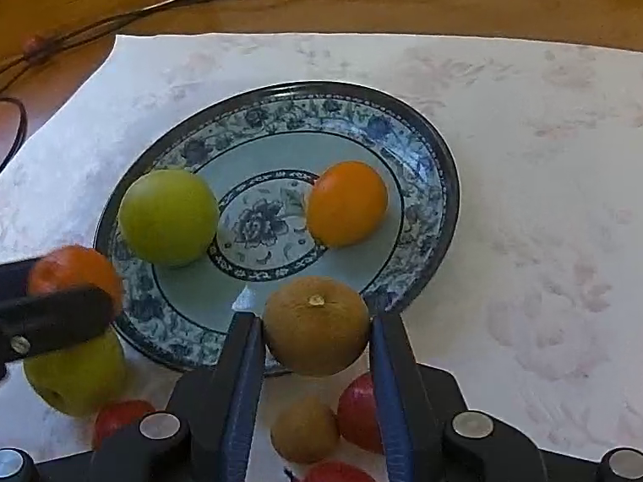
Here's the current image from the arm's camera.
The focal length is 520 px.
The dull brown round fruit @ [316, 322] is approximately 24 mm in width.
The estimated depth of the dull brown round fruit @ [316, 322] from the camera is 114 mm.
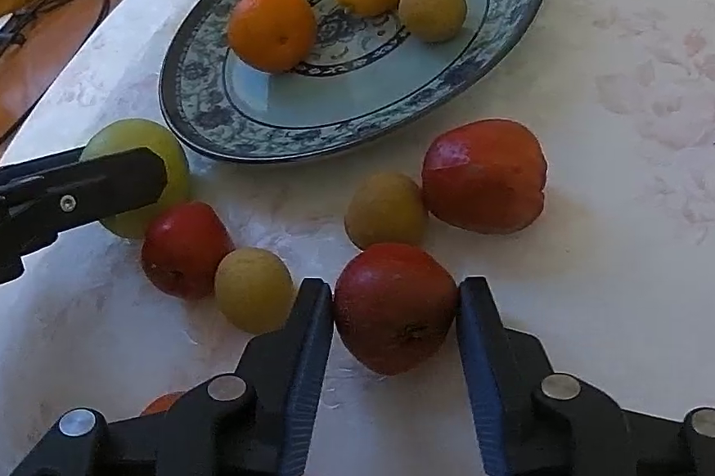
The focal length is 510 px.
The red fruit @ [484, 172] is approximately 32 mm in width.
The estimated depth of the red fruit @ [484, 172] from the camera is 124 mm.
